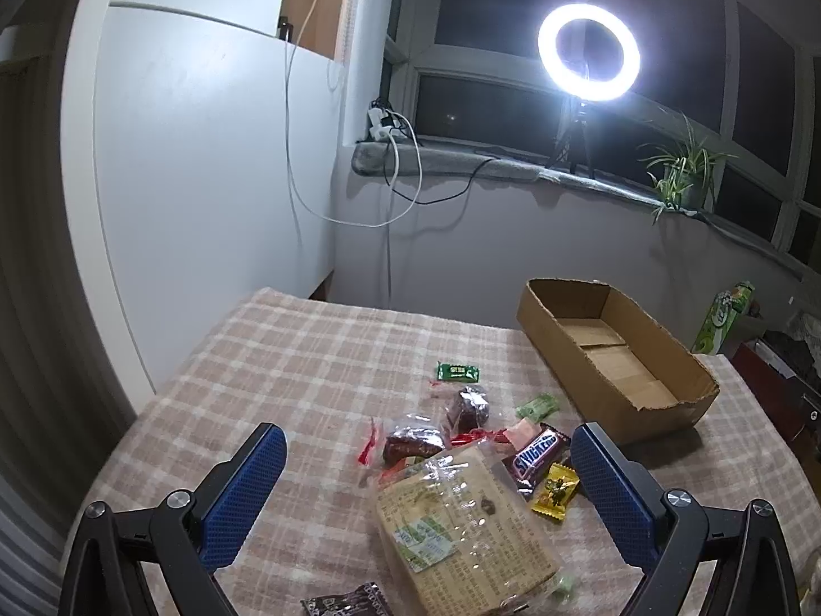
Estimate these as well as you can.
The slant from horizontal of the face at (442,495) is 16 deg.
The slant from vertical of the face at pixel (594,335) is 88 deg.
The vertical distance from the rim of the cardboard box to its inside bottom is 0.059 metres.
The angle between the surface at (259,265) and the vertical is 1 deg.
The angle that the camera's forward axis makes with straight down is 61 deg.
